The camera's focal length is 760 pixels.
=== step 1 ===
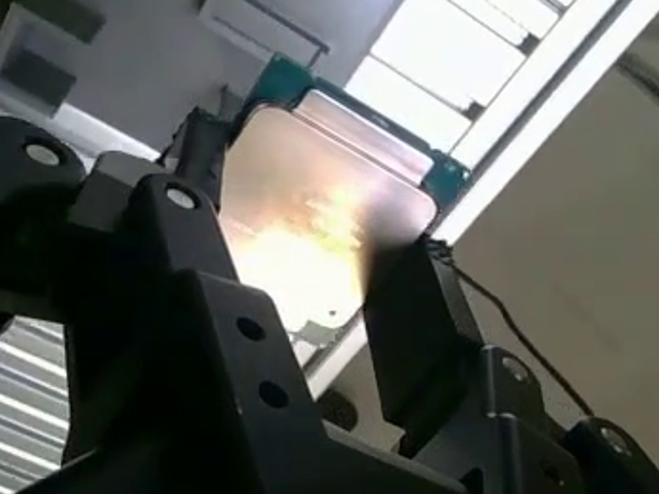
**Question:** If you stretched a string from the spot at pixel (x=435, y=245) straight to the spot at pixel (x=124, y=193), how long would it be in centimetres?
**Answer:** About 6.6 centimetres.

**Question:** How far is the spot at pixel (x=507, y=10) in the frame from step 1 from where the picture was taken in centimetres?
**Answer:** About 34.3 centimetres.

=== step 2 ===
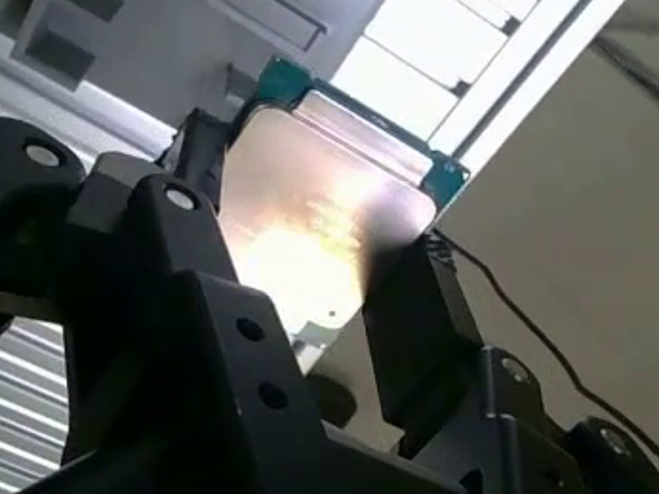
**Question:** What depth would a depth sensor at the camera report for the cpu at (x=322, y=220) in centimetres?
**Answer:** About 14.7 centimetres.

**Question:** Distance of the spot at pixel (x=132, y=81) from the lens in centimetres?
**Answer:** About 38.0 centimetres.

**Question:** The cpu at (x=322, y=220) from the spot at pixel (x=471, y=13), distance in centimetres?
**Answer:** About 26.7 centimetres.

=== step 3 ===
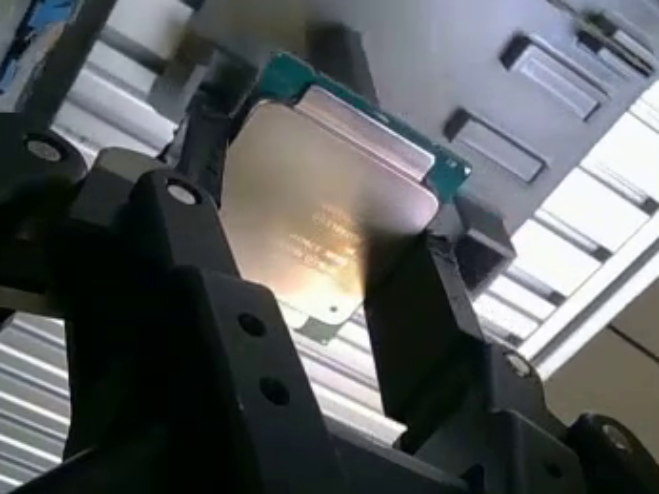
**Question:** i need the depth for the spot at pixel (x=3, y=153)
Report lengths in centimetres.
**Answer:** About 9.8 centimetres.

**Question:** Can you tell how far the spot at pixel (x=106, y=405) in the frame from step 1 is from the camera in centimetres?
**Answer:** About 8.9 centimetres.

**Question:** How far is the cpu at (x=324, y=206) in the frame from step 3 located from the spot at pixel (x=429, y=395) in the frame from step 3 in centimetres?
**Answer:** About 4.0 centimetres.

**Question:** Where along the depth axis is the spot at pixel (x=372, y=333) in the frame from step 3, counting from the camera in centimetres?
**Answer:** About 15.3 centimetres.

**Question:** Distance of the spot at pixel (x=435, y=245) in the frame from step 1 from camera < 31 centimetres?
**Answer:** Yes.

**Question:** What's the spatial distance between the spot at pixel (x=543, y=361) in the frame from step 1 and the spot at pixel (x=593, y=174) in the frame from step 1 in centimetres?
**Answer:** About 41.2 centimetres.

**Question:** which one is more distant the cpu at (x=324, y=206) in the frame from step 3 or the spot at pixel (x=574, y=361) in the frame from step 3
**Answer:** The spot at pixel (x=574, y=361) in the frame from step 3.

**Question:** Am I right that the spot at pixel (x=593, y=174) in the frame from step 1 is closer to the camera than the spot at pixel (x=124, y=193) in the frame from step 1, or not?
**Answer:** No.

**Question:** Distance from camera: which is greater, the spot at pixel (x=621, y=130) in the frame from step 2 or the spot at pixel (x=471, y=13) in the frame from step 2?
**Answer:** The spot at pixel (x=621, y=130) in the frame from step 2.

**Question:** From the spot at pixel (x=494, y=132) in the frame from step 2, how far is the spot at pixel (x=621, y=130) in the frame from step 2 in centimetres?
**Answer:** About 101.6 centimetres.

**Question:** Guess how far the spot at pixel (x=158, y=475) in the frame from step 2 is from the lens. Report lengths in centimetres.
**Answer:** About 7.4 centimetres.

